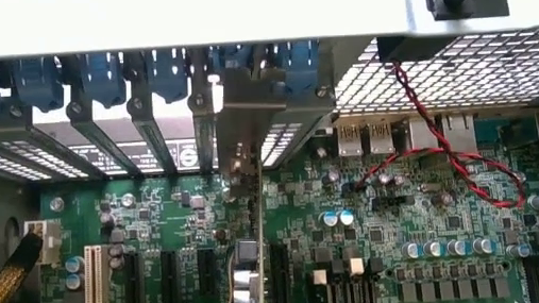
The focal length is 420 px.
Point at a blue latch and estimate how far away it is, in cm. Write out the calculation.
Location: (103, 80)
Edges: (83, 83), (123, 76)
Apparent span = √((123 - 83)² + (83 - 76)²) = 41 px
Real span ≈ 1.2 cm
Depth = focal length × real span / apparent span = 420 × 1.2 / 41 = 12.3 cm
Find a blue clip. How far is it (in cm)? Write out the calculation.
Location: (39, 87)
Edges: (16, 89), (59, 80)
Apparent span = √((59 - 16)² + (89 - 80)²) = 44 px
Real span ≈ 1.3 cm
Depth = focal length × real span / apparent span = 420 × 1.3 / 44 = 12.4 cm
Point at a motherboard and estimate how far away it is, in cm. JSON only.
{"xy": [401, 274], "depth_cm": 23.6}
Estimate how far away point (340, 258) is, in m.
0.237
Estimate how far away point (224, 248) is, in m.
0.239
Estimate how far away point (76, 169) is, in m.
0.212
